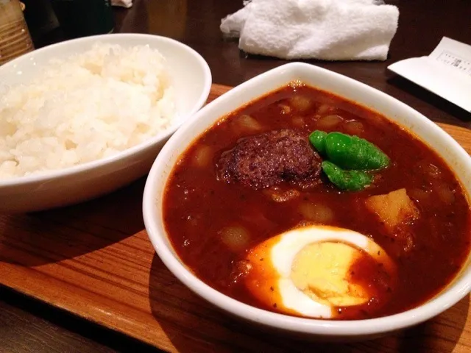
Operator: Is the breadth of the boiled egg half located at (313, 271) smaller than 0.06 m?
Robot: Yes.
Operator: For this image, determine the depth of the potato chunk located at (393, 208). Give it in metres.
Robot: 0.26 m.
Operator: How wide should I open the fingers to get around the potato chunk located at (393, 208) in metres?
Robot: 0.02 m.
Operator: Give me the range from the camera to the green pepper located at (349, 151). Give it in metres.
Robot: 0.27 m.
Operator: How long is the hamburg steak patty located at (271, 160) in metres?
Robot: 0.04 m.
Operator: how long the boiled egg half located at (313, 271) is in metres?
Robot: 0.05 m.
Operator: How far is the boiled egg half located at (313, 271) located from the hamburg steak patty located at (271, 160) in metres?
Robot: 0.06 m.
